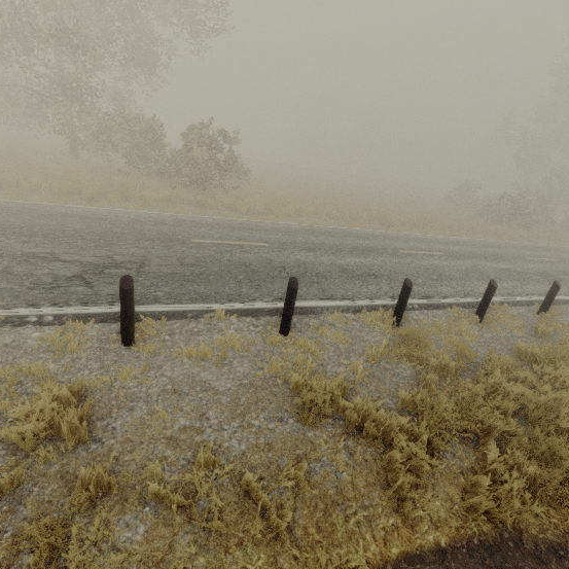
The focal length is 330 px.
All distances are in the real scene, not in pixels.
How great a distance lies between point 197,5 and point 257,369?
19922mm

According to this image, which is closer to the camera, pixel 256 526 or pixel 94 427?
pixel 256 526

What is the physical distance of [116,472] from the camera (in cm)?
311

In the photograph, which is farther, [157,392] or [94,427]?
[157,392]

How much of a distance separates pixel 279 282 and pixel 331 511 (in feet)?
16.3

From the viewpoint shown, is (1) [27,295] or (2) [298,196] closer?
(1) [27,295]

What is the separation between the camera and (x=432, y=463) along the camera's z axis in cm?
356

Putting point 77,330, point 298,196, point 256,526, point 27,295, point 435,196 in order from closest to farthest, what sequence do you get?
point 256,526, point 77,330, point 27,295, point 298,196, point 435,196

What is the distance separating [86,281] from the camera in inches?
238

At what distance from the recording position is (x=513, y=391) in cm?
483

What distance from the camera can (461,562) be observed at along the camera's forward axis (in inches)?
122

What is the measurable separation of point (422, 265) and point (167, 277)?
8.05 meters

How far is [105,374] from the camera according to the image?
4.27 metres

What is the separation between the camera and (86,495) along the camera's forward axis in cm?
274

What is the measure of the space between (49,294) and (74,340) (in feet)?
4.29

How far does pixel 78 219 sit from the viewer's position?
363 inches

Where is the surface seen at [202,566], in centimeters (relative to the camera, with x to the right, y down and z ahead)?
(-67, 230, 265)

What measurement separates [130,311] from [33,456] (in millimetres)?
2002

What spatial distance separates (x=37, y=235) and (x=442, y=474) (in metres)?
9.06

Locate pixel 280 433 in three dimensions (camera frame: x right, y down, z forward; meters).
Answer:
(-0.05, 1.76, 3.87)

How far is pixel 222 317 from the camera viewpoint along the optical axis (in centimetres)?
589

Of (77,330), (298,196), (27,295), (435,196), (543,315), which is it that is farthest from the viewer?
(435,196)

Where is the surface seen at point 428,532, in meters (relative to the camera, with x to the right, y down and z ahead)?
(1.44, 2.49, 3.28)
